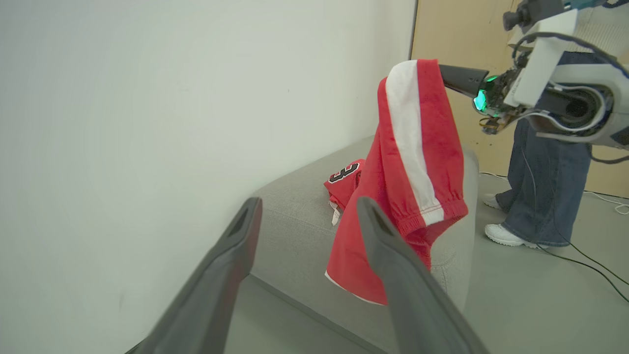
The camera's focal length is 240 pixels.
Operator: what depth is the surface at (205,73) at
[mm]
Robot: roughly 523 mm
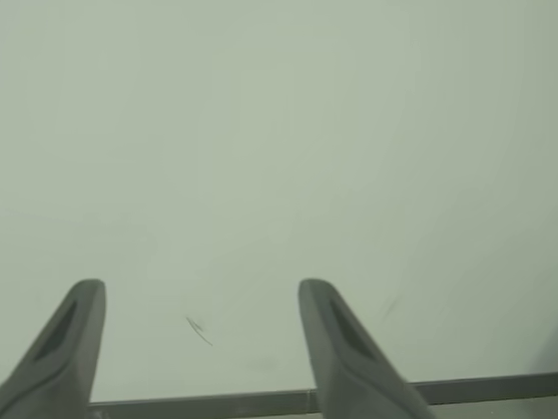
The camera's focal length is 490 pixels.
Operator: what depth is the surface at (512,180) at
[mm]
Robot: roughly 590 mm
